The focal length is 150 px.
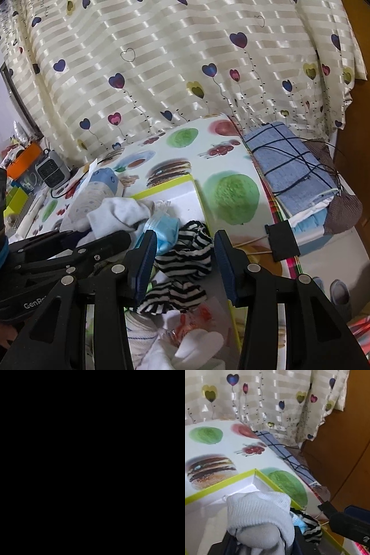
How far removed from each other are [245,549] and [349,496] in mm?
938

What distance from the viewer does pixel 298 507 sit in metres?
0.20

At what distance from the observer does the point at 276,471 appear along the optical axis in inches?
11.80

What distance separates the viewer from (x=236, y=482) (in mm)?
221

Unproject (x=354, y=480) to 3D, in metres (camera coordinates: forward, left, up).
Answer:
(0.831, -0.471, -0.088)

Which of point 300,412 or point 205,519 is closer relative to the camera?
point 205,519

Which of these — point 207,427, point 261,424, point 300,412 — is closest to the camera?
point 207,427

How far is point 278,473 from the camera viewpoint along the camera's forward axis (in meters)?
0.30

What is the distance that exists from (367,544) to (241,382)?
23.81 inches

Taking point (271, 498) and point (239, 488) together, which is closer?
point (271, 498)

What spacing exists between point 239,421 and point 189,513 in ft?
1.11

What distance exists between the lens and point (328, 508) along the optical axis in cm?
25.9

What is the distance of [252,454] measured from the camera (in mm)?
325

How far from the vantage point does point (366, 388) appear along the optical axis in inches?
25.63

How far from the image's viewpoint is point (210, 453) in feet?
0.98

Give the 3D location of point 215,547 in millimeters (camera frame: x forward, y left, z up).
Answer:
(77, 38, -51)

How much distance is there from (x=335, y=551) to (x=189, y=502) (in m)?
0.20

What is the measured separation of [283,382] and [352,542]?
2.236 ft

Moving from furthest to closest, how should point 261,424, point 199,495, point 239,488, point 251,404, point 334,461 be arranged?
1. point 334,461
2. point 261,424
3. point 251,404
4. point 239,488
5. point 199,495

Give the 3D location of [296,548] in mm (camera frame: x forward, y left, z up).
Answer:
(85, -13, -54)

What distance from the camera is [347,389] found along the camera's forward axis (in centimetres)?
74.0

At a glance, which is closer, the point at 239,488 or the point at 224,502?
the point at 224,502

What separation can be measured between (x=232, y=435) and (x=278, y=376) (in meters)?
0.43
